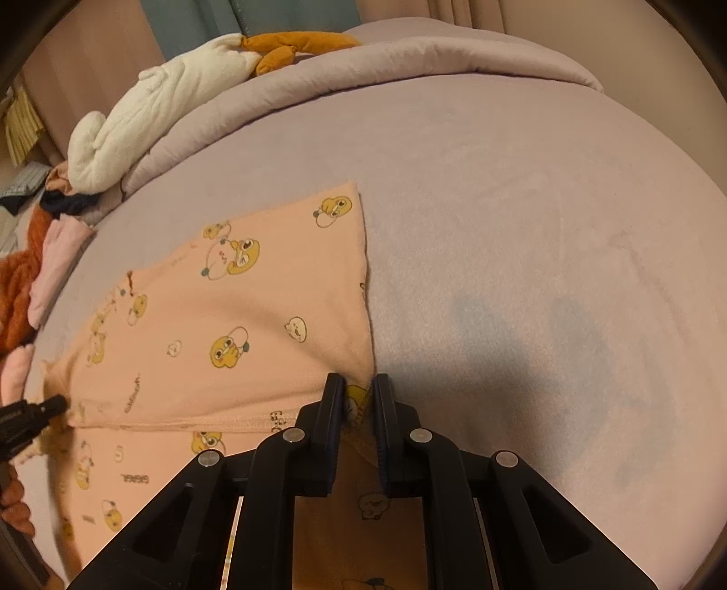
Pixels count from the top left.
The rolled duvet at column 363, row 76 sits 347 millimetres from the camera.
Looking through the camera, point column 224, row 177 is about 279 millimetres away.
From the lens, point column 454, row 450 is about 69 millimetres away.
Point column 343, row 252 has a depth from the camera of 154 millimetres.
The straight-line distance between point column 224, row 177 and the rolled duvet at column 363, row 76 is 294 millimetres.
